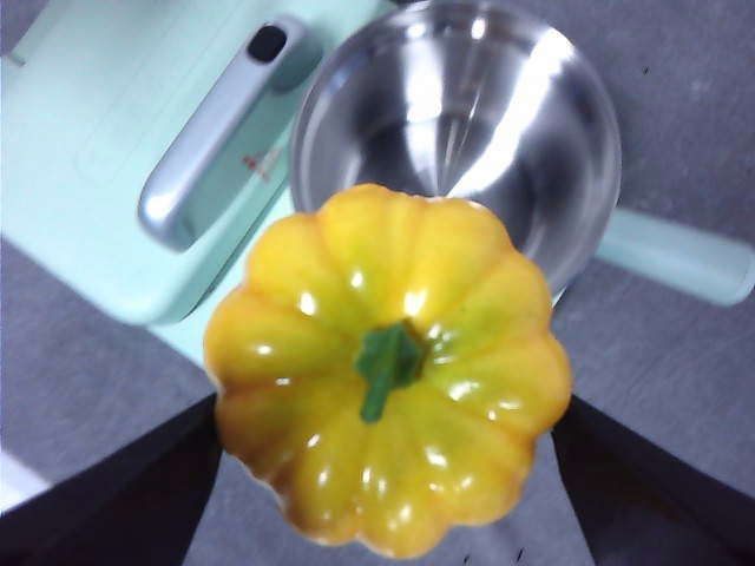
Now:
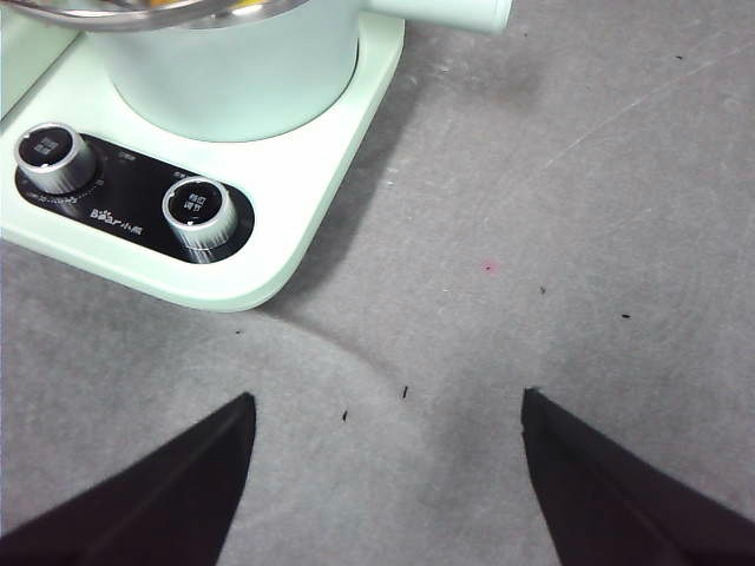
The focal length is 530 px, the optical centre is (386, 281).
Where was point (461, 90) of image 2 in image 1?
hidden
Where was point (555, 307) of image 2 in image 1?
hidden
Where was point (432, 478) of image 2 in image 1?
out of view
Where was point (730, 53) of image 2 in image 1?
out of view
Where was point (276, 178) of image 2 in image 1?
hidden
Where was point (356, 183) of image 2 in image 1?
hidden
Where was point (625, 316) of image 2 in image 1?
hidden
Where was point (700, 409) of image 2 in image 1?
out of view
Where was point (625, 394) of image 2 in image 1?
out of view
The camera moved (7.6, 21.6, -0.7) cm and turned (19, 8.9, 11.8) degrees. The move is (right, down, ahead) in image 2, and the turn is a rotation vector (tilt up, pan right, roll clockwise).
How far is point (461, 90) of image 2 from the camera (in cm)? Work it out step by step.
In image 1: hidden, so can't triangulate
Estimated depth ≈ 41.3 cm
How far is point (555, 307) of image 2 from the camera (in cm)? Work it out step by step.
In image 1: hidden, so can't triangulate
Estimated depth ≈ 34.0 cm
